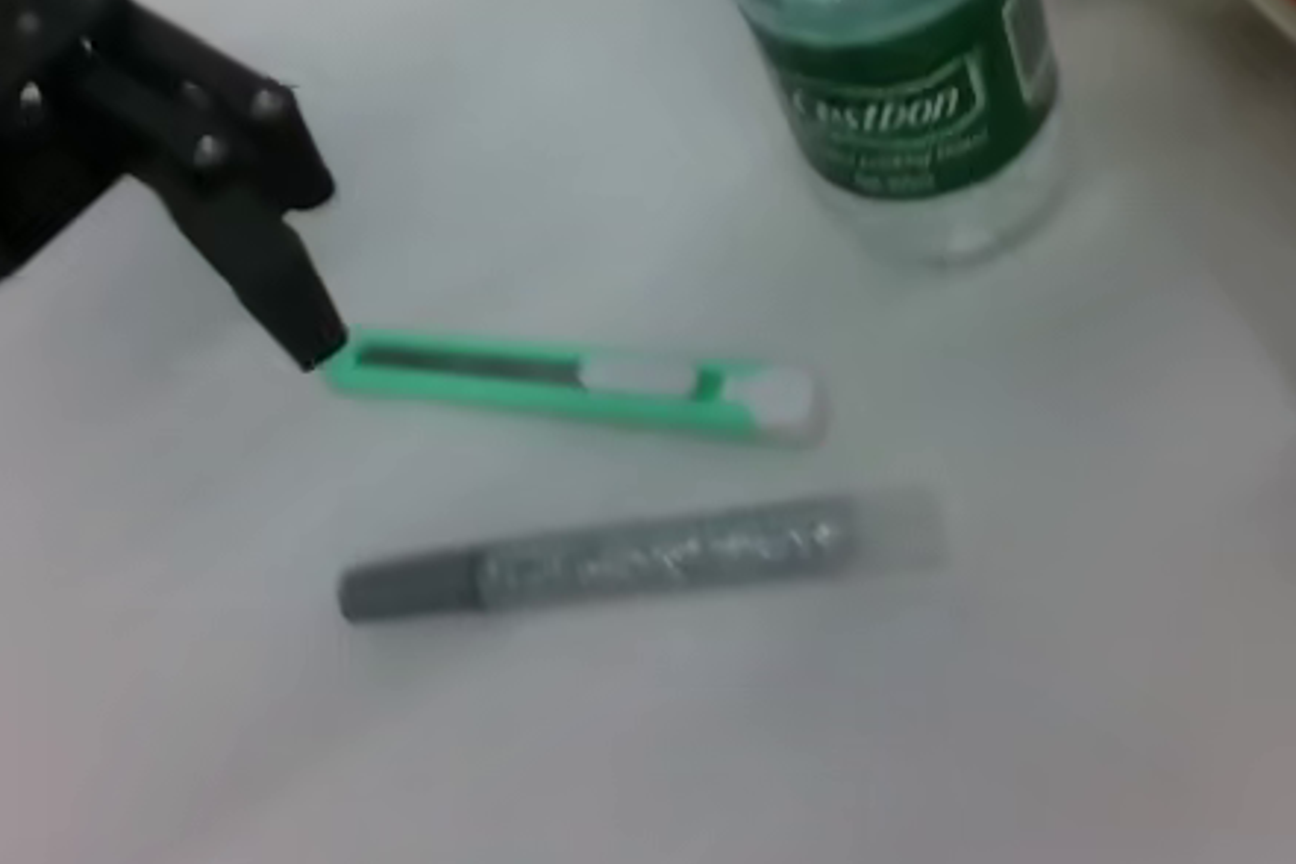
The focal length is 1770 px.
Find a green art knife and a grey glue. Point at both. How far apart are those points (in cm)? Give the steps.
Green art knife: at (571, 386), depth ≈ 40.1 cm
Grey glue: at (612, 559), depth ≈ 36.8 cm
Difference in the image plane ≈ 3.5 cm
Depth difference = 40.1 - 36.8 = 3.3 cm
Total distance = sqrt(difference in the image plane^2 + depth difference^2) = sqrt(3.5^2 + 3.3^2) = 4.8 cm
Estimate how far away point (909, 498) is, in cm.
36.6
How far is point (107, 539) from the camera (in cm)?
42.7
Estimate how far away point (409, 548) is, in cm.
39.7
